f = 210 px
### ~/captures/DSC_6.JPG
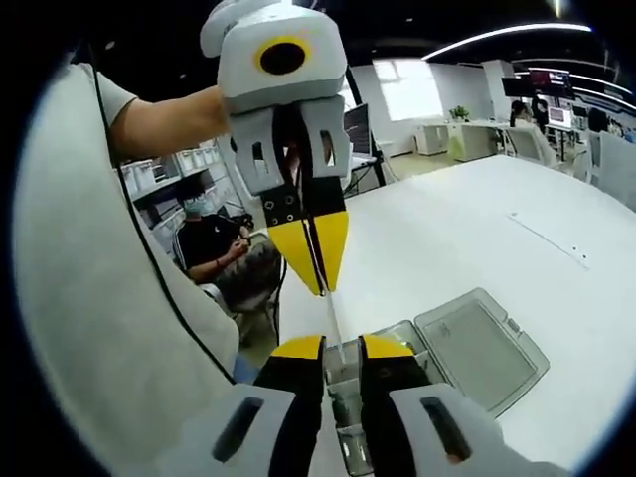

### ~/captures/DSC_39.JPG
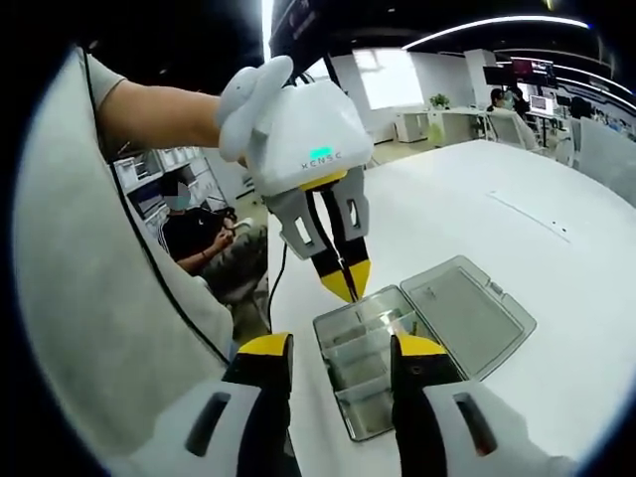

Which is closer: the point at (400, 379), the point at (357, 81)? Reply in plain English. It looks like the point at (400, 379) is nearer.
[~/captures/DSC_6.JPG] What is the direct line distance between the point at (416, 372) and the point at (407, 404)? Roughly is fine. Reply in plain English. I'd say 22 mm.
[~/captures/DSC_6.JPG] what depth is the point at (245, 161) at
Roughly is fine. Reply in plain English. 115 mm from the camera.
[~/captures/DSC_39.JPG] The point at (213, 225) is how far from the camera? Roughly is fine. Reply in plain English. 1162 mm or so.
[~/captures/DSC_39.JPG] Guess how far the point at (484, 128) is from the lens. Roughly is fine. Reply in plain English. It's roughly 2715 mm from the lens.
